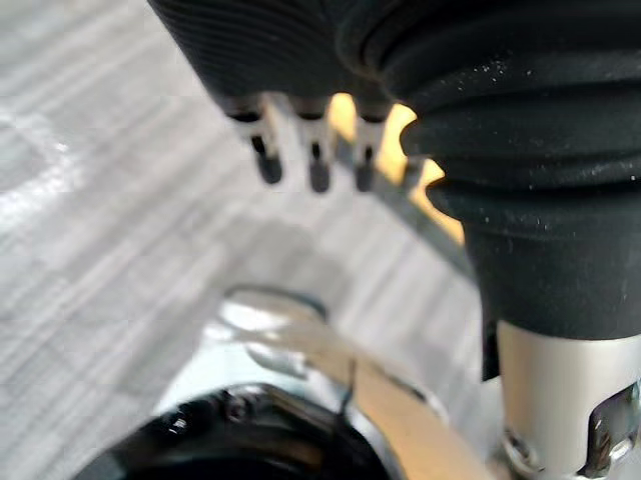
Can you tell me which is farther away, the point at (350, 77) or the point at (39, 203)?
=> the point at (39, 203)
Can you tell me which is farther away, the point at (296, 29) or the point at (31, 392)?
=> the point at (31, 392)
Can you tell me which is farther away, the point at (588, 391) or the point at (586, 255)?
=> the point at (588, 391)
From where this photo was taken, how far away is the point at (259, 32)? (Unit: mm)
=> 76mm
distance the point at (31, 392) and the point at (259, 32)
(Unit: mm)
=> 610mm
